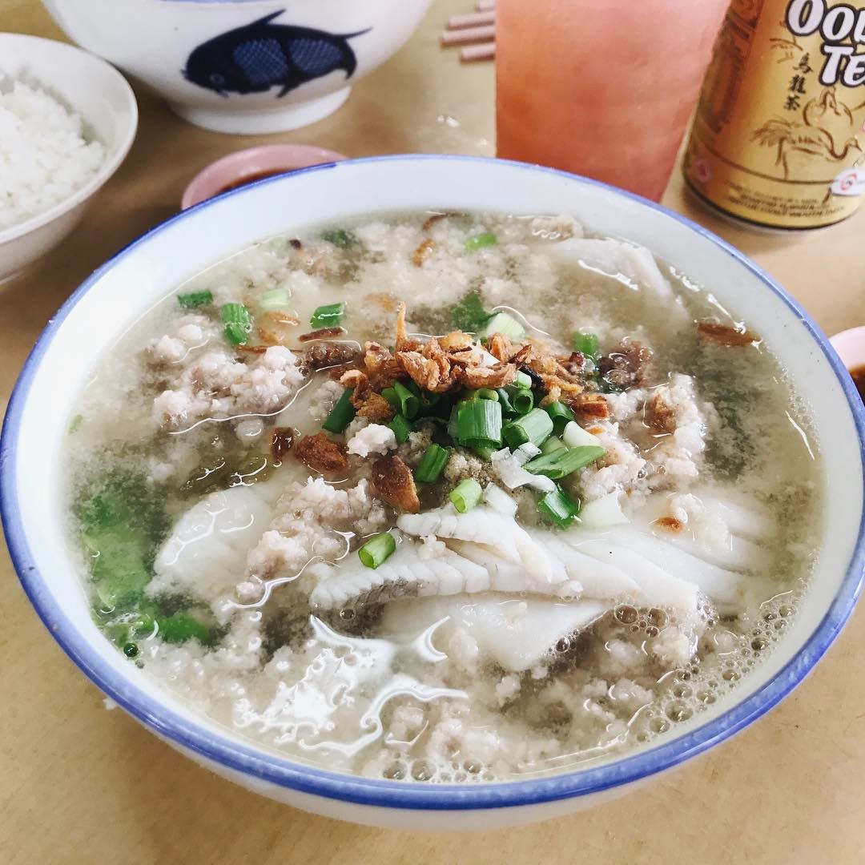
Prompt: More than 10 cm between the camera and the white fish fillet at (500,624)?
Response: yes

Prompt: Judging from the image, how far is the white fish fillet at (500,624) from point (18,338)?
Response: 19.8 cm

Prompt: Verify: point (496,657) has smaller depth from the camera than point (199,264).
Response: yes

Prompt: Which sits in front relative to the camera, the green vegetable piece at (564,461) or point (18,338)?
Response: the green vegetable piece at (564,461)

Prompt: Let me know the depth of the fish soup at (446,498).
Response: 32.7 cm

